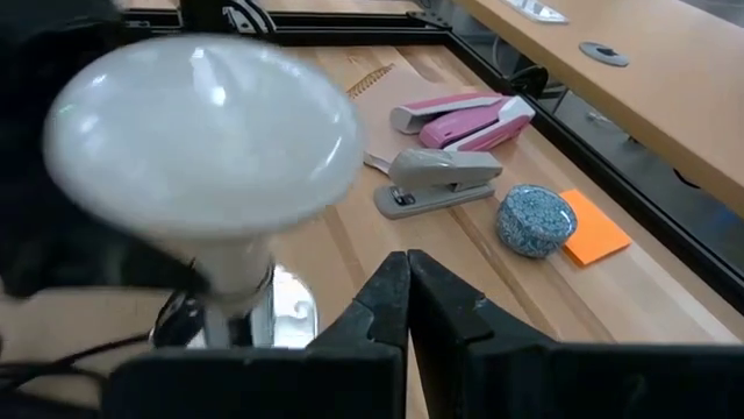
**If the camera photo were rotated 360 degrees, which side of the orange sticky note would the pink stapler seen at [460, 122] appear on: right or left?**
left

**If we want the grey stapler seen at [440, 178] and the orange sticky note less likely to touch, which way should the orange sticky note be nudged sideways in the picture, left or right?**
right

